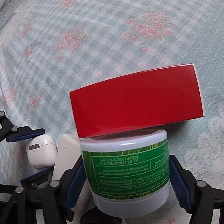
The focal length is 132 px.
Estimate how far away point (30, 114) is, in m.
0.160
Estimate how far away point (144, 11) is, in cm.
11.8
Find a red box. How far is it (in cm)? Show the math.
Location: (137, 99)
Endpoints: (131, 73), (141, 128)
Apparent size = sqrt((141 - 131)^2 + (128 - 73)^2) = 56 px
True size ≈ 4.1 cm
Depth = focal length * true size / apparent size = 132 * 4.1 / 56 = 9.7 cm
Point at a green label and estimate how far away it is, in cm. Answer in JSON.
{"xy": [128, 174], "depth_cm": 7.3}
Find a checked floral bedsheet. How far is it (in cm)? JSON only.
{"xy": [105, 31], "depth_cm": 12.9}
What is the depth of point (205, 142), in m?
0.118
